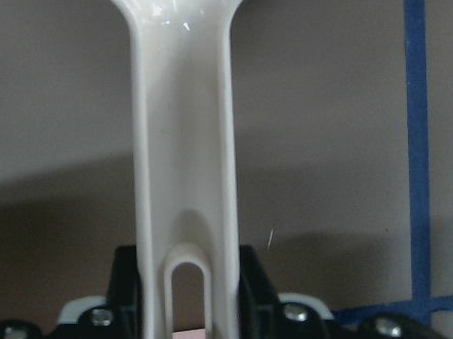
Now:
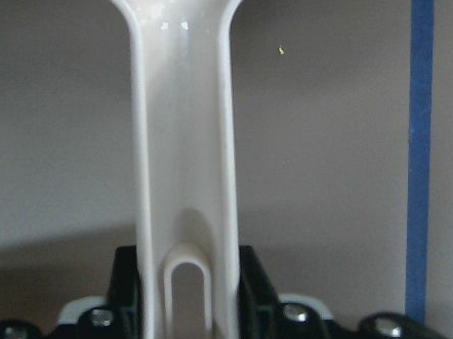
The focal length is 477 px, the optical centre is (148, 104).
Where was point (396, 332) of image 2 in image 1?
on the gripper
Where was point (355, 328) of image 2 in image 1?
on the gripper
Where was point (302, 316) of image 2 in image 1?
on the gripper
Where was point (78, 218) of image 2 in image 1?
[85, 148]
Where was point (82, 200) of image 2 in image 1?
[89, 129]
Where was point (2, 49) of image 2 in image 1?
out of view
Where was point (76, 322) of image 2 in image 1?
on the gripper
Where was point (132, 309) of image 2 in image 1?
on the gripper
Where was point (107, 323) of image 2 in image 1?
on the gripper
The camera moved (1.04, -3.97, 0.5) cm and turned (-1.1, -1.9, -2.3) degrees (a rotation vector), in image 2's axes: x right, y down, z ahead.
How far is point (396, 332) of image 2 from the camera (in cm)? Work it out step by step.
Match in image 1: it moves with the camera, so can't triangulate
Depth by eye: about 10.2 cm
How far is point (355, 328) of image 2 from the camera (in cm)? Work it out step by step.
Match in image 1: it moves with the camera, so can't triangulate
Depth by eye: about 10.5 cm
